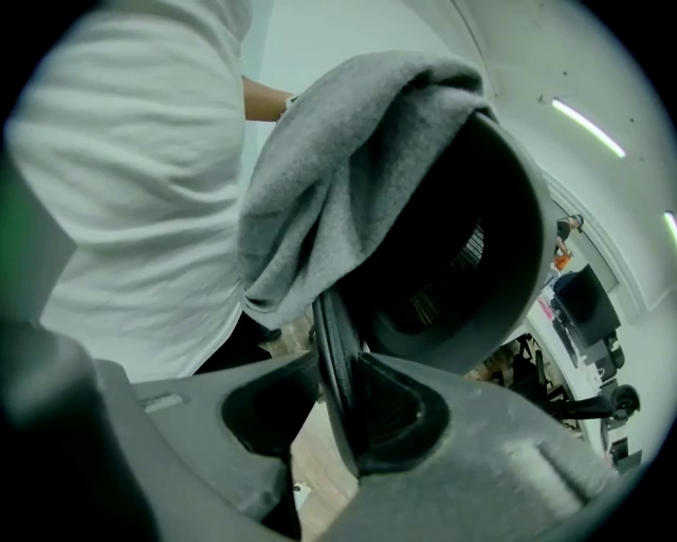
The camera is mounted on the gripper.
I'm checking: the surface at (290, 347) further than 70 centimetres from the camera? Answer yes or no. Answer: Yes
